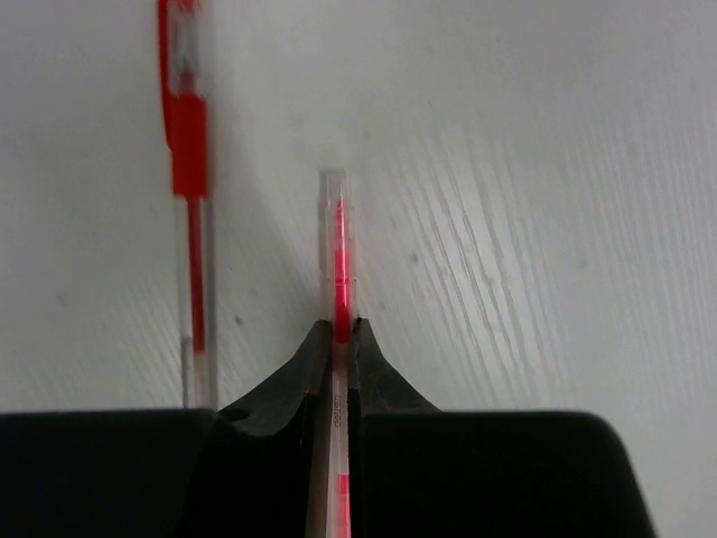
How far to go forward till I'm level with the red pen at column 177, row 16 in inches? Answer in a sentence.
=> Along where the gripper points, the separation between its tips and the red pen at column 177, row 16 is 2.2 inches.
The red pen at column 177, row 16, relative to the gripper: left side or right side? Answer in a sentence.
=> In the photo, the red pen at column 177, row 16 is found to the left of the gripper.
